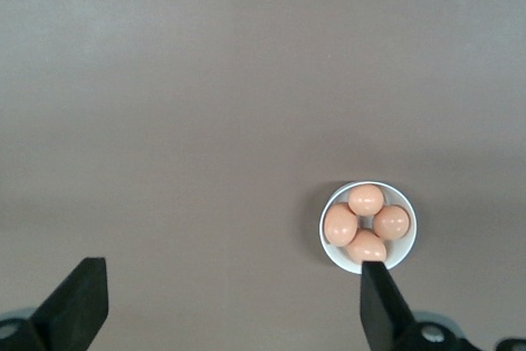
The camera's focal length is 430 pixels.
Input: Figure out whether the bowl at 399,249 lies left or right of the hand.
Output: Right
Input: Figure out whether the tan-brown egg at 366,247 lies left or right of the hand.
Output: Right
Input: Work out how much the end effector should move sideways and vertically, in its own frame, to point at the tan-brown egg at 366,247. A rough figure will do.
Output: Right 0.14m, down 0.15m
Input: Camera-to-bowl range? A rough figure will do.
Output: 0.54m
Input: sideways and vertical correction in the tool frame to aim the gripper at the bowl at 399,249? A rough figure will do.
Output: Right 0.18m, down 0.15m
